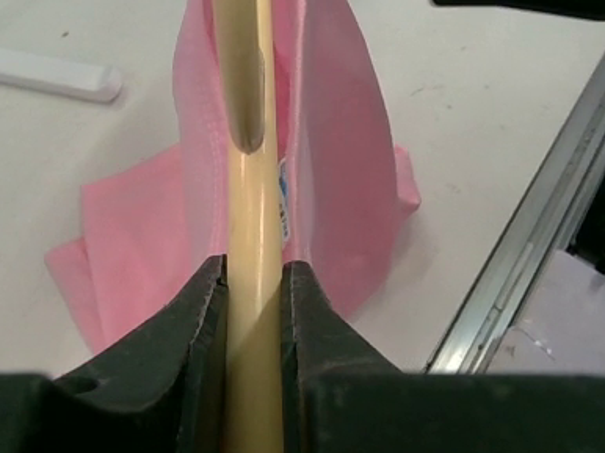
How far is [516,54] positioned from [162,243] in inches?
16.94

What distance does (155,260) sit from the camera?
1.721 feet

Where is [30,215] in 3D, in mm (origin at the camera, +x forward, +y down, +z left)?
(539, -10, 242)

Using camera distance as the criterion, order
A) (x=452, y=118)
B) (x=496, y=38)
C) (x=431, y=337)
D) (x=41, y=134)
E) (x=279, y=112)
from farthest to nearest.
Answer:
1. (x=496, y=38)
2. (x=452, y=118)
3. (x=41, y=134)
4. (x=431, y=337)
5. (x=279, y=112)

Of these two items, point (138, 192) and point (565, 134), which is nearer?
point (138, 192)

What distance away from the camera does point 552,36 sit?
684 millimetres

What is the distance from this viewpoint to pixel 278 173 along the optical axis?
144 mm

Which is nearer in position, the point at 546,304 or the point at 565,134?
the point at 546,304

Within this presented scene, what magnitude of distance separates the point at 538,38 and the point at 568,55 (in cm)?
3.7

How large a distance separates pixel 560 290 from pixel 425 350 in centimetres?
13.7

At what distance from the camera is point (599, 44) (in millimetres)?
686

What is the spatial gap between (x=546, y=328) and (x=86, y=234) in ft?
1.33

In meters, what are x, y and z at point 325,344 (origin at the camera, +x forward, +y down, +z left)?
(0.093, 0.018, -0.003)

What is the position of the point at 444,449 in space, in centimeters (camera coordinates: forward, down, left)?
(3.3, 1.2, -0.7)

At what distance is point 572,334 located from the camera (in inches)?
20.92

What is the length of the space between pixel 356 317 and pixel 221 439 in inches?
16.39

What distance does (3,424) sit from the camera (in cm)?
3.5

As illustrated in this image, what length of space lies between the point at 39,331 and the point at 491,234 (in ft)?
1.31

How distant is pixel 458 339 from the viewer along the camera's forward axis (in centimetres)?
52.3

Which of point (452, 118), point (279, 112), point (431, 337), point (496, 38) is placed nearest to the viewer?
point (279, 112)

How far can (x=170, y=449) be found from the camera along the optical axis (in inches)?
2.60

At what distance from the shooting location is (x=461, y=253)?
0.56 meters

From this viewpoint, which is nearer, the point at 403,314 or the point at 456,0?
the point at 456,0
